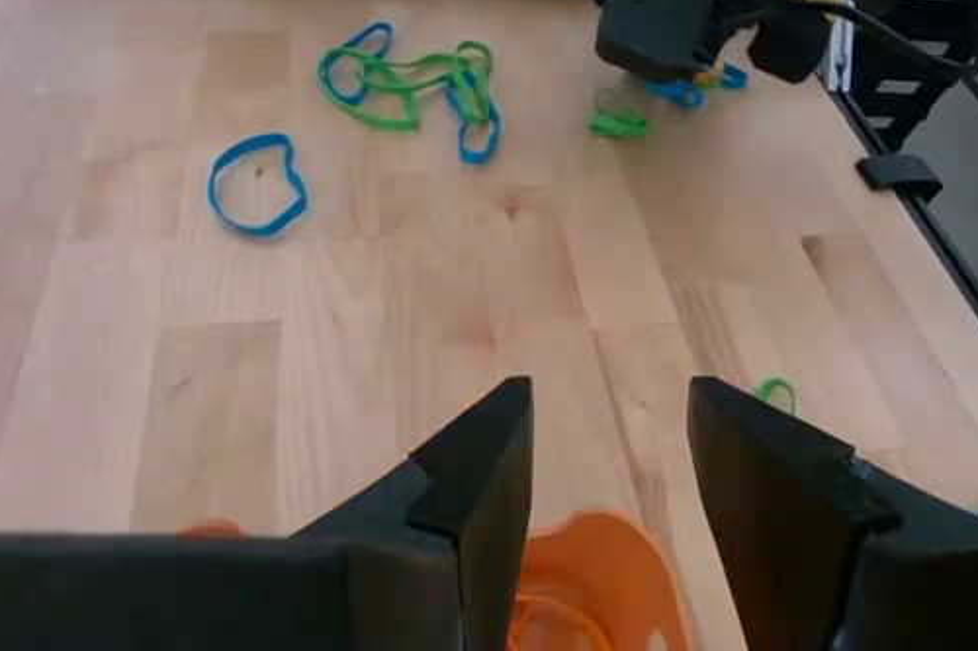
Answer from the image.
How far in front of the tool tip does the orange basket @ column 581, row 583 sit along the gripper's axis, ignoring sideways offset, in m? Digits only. 0.076
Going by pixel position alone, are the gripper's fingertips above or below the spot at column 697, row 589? above
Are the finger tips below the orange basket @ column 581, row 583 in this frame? no
